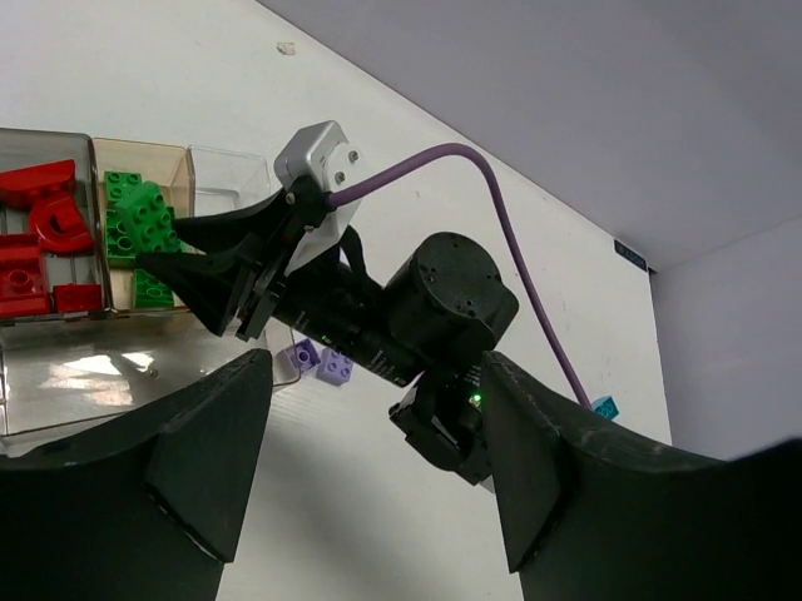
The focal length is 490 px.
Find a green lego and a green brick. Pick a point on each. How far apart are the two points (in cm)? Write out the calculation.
Green lego: at (120, 182), depth ≈ 46.0 cm
Green brick: at (143, 212), depth ≈ 43.5 cm
Gap across the image ≈ 4.8 cm
Depth gap = 46.0 − 43.5 = 2.5 cm
Distance = √(gap across the image² + depth gap²) = √(4.8² + 2.5²) = 5.4 cm
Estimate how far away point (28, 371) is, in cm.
39.2
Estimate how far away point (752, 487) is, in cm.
4.1
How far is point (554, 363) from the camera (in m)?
0.758
